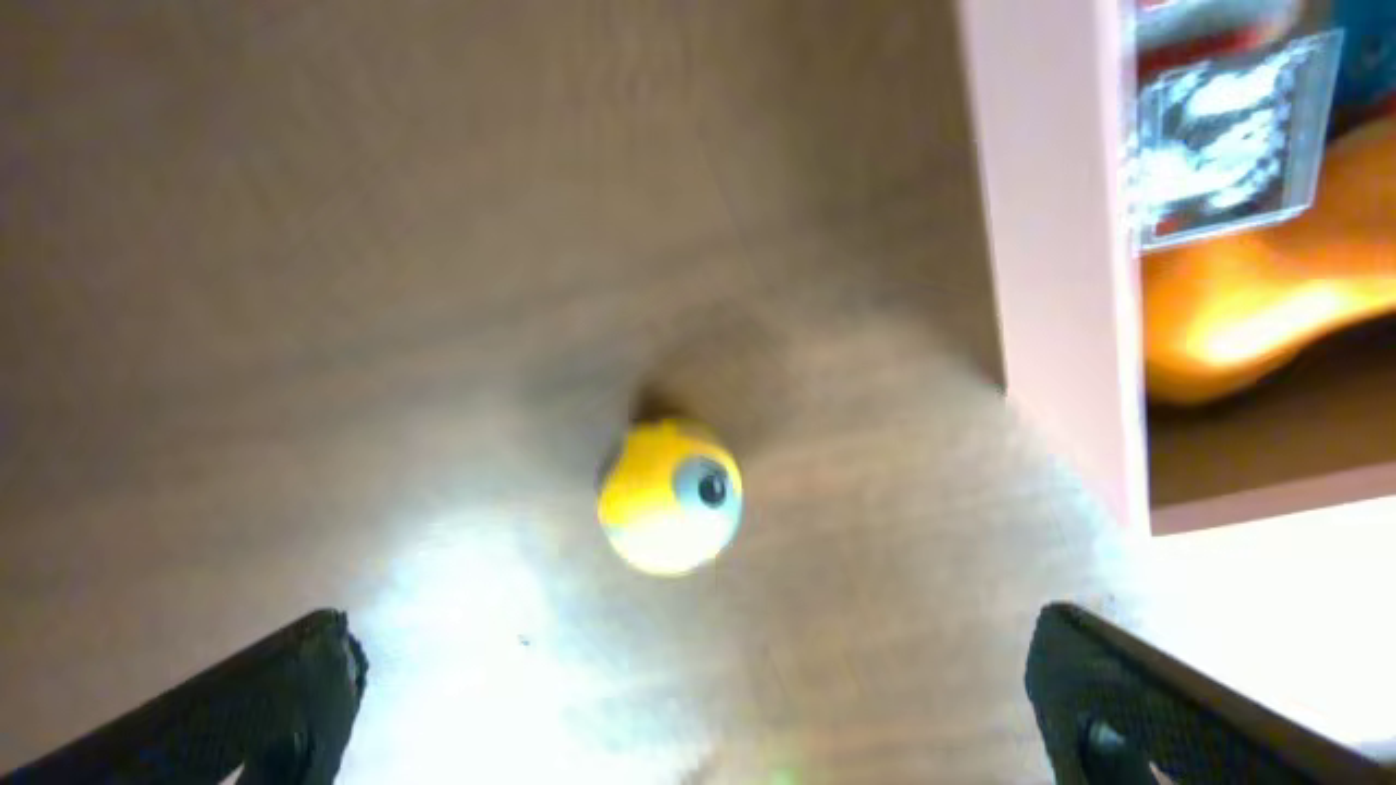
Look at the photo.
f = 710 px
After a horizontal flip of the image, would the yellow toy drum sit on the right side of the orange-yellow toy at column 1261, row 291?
yes
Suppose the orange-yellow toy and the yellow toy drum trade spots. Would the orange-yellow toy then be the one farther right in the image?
no
